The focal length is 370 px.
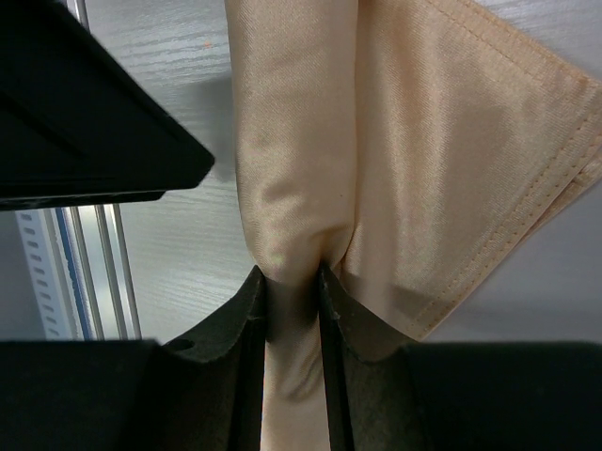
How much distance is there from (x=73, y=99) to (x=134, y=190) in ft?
0.08

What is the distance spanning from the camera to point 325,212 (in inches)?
4.77

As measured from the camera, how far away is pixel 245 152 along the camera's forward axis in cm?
12.0

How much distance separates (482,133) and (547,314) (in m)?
0.06

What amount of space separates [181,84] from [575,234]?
0.16 m

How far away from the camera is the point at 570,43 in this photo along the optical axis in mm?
90

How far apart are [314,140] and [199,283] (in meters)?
0.11

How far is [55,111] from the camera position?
0.08m

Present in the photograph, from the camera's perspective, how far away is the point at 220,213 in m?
0.17

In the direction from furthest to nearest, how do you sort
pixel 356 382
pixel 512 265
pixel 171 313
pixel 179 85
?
pixel 171 313, pixel 179 85, pixel 512 265, pixel 356 382

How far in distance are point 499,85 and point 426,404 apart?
9.4 cm

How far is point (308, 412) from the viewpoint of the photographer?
0.490 feet

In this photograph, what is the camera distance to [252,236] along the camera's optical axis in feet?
0.41

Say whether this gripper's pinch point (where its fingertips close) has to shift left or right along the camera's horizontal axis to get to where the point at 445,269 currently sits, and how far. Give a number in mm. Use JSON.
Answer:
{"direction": "right", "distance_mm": 50}

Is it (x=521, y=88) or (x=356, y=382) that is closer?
(x=356, y=382)

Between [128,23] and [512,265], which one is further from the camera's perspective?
[128,23]

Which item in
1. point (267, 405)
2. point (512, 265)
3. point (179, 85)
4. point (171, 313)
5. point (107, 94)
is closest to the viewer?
point (107, 94)

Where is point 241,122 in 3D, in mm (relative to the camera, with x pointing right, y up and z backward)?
(-19, 34, -119)

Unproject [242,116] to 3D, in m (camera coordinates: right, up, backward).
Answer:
(-0.018, 0.035, -0.119)

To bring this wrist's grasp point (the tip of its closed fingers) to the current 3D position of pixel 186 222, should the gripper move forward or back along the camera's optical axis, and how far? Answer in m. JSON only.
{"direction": "forward", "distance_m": 0.035}

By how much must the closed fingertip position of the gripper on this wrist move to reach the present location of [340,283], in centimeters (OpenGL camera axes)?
(1.8, -0.1, 0.8)

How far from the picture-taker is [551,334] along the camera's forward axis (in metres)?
0.11

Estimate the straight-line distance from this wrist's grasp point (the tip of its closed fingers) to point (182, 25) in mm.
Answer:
116

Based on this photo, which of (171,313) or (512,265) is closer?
(512,265)

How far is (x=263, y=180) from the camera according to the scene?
119 mm

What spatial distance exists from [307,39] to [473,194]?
68 millimetres

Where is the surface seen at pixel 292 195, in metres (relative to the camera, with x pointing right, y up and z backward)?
(-0.002, 0.010, -0.118)
